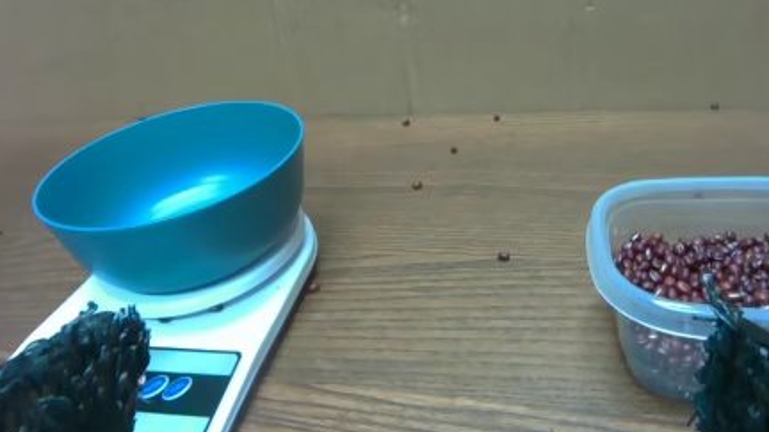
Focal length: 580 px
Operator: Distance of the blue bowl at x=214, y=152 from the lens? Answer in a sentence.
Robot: The estimated depth of the blue bowl from the camera is 45.0 cm.
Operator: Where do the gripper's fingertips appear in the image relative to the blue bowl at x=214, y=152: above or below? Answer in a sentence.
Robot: The gripper's fingertips appear below the blue bowl at x=214, y=152 in the image.
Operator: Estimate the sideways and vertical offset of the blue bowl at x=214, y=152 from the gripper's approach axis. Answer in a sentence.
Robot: The alignment correction needed for the blue bowl at x=214, y=152 in the gripper frame is 17.0 cm to the left and 13.0 cm down.
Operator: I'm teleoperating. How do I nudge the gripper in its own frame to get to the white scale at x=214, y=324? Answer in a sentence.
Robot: The TCP reaches the white scale at x=214, y=324 after a tool-frame translation of 12.9 cm to the left, 17.5 cm down and 19.1 cm forward.
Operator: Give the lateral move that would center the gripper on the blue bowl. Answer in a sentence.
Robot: Taken left-right from the claw, the blue bowl is located 17.0 cm to the left.
